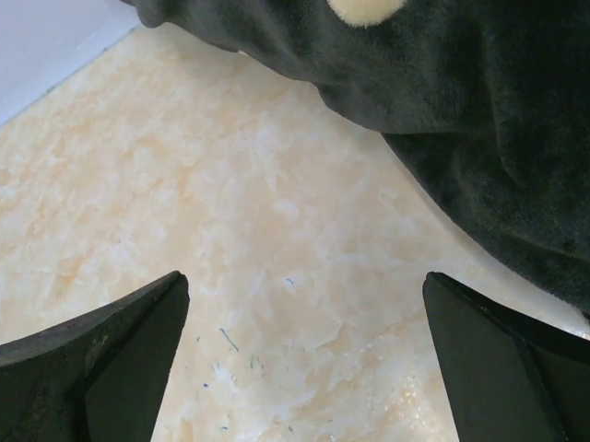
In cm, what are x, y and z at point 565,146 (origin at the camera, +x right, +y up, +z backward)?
(8.8, 2.4, -12.4)

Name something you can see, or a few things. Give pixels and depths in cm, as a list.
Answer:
- black flowered blanket (527, 138): 13.1 cm

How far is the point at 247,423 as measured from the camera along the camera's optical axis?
0.28 meters

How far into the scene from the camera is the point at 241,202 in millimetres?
335

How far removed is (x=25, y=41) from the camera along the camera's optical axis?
1.577ft

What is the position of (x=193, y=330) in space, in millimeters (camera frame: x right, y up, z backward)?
(-81, -88, -324)

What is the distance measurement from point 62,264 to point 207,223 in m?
0.18

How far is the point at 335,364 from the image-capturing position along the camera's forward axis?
0.875 ft

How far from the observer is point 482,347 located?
97 millimetres

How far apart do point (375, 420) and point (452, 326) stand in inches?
6.22

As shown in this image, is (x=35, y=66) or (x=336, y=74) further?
(x=35, y=66)

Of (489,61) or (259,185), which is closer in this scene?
(489,61)

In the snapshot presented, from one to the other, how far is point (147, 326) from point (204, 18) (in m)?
0.19

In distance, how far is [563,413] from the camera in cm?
6.6

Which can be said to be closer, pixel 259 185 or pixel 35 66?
pixel 259 185

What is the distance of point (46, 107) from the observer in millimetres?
504

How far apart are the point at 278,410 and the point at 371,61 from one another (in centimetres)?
23.1

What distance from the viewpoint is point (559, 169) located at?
13.2cm
